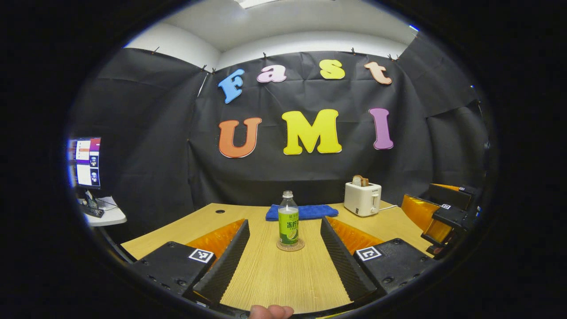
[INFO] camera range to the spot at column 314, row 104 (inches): 32.2
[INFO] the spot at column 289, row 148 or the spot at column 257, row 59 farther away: spot at column 257, row 59
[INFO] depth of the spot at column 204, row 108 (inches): 36.1
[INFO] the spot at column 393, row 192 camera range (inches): 27.1
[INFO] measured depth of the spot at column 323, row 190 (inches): 30.7
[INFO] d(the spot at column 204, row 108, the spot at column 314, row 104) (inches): 32.9
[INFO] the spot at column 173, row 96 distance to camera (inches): 27.5
